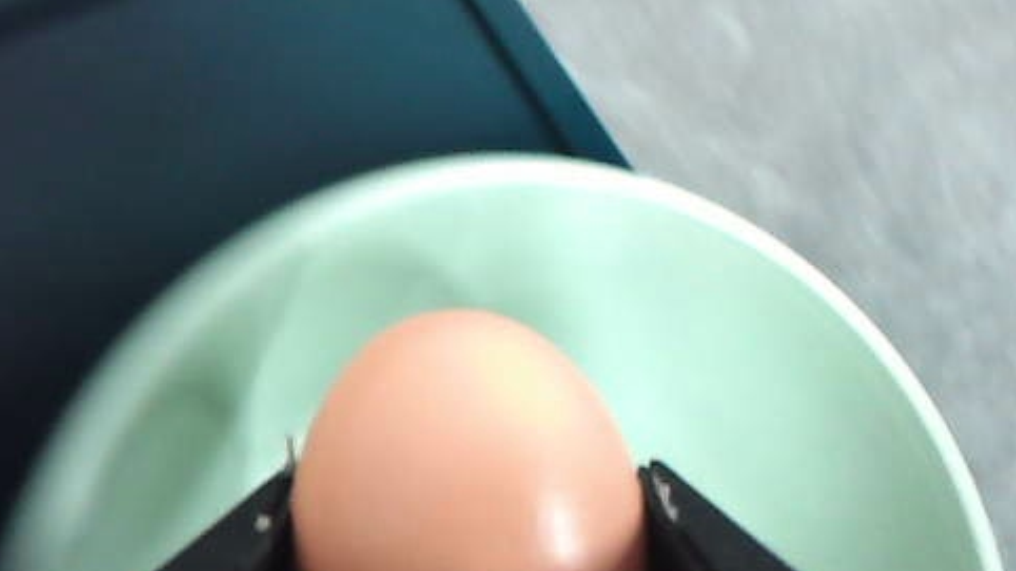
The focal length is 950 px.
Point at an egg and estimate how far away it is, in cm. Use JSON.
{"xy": [469, 529], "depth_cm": 10.1}
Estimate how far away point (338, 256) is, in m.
0.147
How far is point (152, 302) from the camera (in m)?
0.189
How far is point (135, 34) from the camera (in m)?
0.206
